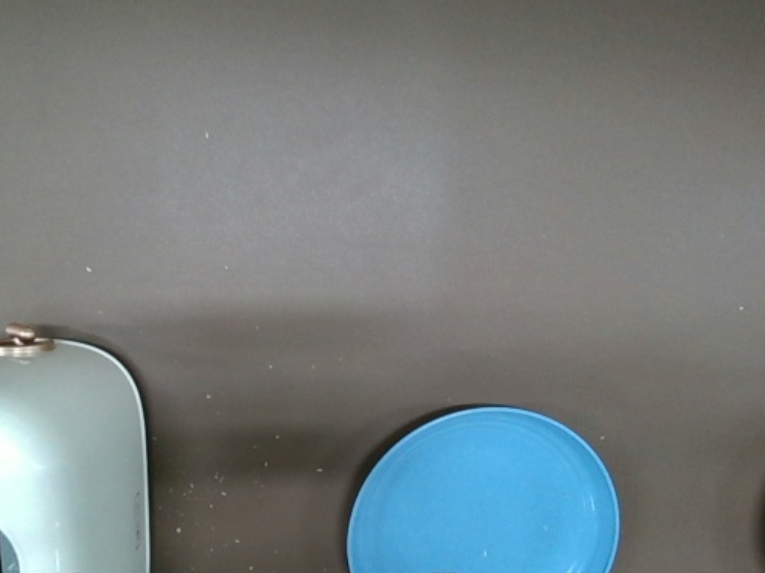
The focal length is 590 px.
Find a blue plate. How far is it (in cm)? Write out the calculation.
Pixel: (496, 497)
Edge pixels: (349, 536), (617, 518)
Size in pixels = sqrt((617 - 349)**2 + (536 - 518)**2) = 269 px
Actual size ~ 19.8 cm
Distance from the camera = focal length * actual size / size in pixels = 590 * 19.8 / 269 = 43.4 cm
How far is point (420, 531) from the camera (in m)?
0.440
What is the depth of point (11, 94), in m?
0.379
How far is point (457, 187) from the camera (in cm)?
40.0
